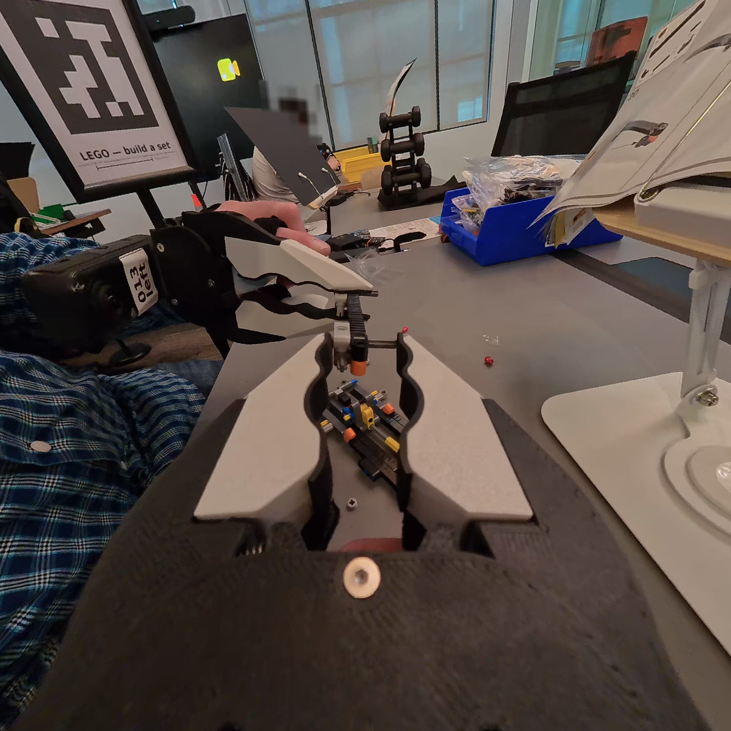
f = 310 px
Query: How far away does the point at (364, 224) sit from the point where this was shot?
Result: 106.7 centimetres
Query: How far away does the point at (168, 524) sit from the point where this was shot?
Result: 6.0 centimetres
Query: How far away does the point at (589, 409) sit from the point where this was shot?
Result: 27.5 centimetres
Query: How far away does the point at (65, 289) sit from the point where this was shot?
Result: 15.4 centimetres
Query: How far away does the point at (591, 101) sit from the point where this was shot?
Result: 106.1 centimetres
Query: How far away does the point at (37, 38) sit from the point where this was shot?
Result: 44.6 centimetres
